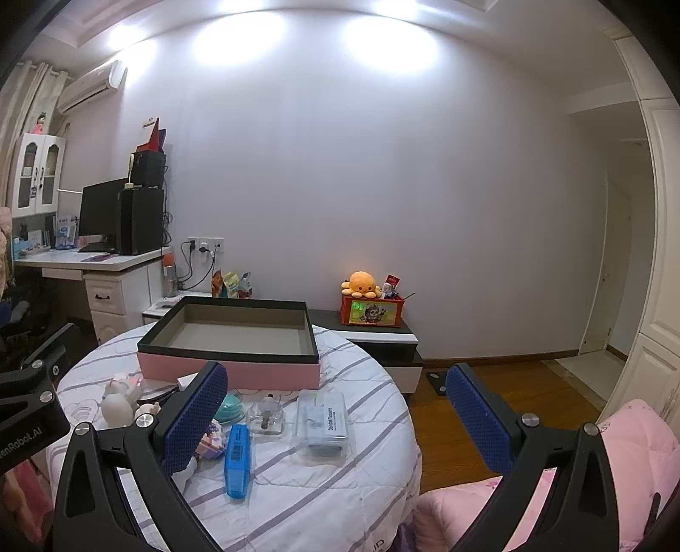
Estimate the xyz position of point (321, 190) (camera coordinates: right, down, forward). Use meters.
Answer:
(-0.077, -0.565, 1.388)

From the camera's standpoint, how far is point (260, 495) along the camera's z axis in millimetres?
180

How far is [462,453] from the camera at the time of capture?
96.2 cm

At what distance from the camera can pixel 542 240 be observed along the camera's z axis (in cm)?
154.5

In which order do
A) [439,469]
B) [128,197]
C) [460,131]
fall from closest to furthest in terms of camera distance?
[439,469] < [128,197] < [460,131]

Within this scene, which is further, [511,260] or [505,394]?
[511,260]

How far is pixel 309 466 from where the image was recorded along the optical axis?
0.23m

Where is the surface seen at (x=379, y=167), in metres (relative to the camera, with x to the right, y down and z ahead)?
(0.256, -0.707, 1.371)

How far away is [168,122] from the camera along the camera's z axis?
1.17 metres

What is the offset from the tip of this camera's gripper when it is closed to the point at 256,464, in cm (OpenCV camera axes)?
(-8.2, 14.1, 8.8)

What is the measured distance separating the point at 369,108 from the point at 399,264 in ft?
3.19

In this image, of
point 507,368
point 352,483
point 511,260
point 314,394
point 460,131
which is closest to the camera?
point 352,483

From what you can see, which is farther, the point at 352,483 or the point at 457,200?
the point at 457,200

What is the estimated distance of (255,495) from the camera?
0.18m

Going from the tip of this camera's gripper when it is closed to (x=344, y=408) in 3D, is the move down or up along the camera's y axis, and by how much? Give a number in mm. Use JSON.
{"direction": "down", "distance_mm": 101}

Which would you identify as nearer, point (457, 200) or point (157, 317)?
point (157, 317)

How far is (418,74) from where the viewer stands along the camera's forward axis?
3.939 ft

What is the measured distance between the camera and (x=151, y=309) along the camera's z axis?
1154 millimetres

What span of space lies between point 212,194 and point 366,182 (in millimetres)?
899

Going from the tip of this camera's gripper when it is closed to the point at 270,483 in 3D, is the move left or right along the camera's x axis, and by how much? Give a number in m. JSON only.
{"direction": "left", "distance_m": 0.063}

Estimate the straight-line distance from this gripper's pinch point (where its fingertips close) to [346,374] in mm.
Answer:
292

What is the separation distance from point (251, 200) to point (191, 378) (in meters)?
1.28

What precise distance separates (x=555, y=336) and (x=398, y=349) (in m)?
1.84

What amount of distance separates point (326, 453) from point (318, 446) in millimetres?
16

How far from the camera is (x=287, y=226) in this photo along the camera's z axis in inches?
56.30

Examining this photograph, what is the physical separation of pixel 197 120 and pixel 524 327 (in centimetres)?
281.0

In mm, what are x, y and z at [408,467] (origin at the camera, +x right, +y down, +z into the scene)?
(82, 197, 237)
